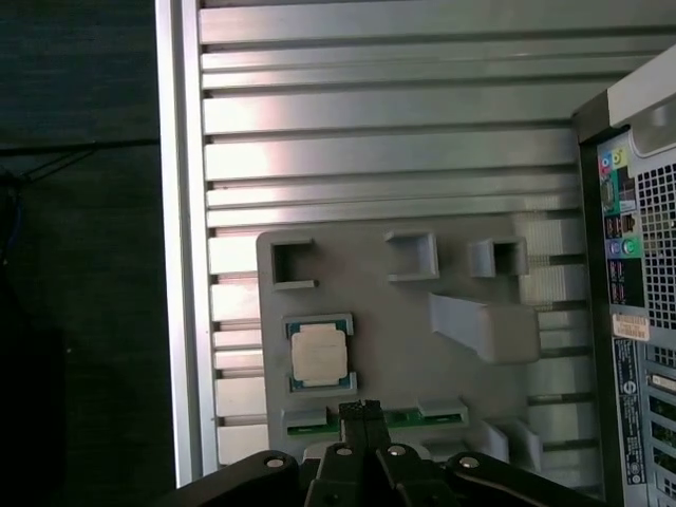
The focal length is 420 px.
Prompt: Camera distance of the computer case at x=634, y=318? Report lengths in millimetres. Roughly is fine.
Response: roughly 316 millimeters

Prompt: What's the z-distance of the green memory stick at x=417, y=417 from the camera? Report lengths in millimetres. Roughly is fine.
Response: roughly 331 millimeters

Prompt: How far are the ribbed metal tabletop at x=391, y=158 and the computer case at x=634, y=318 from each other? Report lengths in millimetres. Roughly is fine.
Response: roughly 227 millimeters

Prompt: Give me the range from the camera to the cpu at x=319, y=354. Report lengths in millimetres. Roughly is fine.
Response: roughly 332 millimeters

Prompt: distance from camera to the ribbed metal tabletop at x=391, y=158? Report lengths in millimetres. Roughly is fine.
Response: roughly 360 millimeters

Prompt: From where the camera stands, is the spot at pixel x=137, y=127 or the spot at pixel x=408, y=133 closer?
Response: the spot at pixel x=408, y=133

